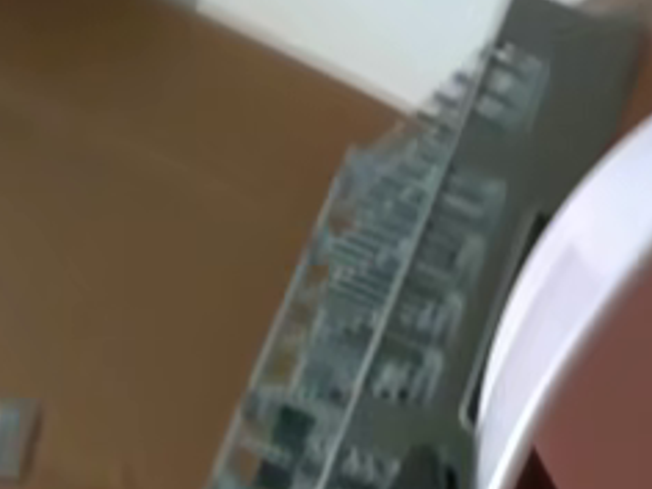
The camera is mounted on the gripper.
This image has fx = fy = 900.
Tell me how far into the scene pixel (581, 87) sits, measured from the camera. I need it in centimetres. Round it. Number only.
60
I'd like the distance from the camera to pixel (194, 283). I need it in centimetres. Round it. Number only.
117
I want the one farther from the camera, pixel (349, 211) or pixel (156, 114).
pixel (156, 114)
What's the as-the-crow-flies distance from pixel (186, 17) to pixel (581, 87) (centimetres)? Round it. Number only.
74
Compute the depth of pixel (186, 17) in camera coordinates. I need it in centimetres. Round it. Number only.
121
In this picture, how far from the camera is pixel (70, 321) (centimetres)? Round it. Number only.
115
